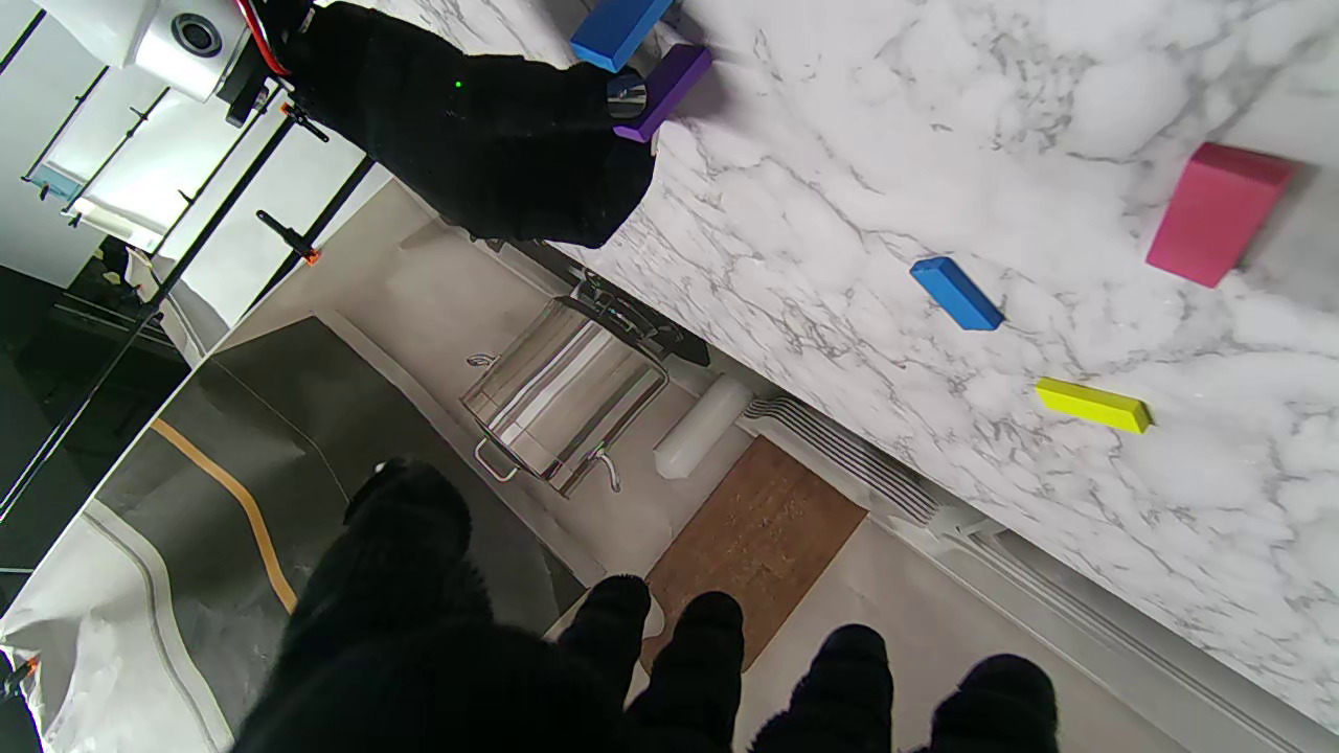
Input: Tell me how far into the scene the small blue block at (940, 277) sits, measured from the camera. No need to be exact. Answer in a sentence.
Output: It's roughly 25 centimetres from the lens.
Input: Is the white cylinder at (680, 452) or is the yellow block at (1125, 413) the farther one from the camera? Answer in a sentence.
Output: The white cylinder is the more distant one.
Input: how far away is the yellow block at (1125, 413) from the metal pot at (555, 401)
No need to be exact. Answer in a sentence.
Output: My estimate is 70 centimetres.
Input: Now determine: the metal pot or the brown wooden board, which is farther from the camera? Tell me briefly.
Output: the metal pot
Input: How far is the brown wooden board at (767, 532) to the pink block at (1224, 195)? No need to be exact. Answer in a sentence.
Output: It's about 59 centimetres.
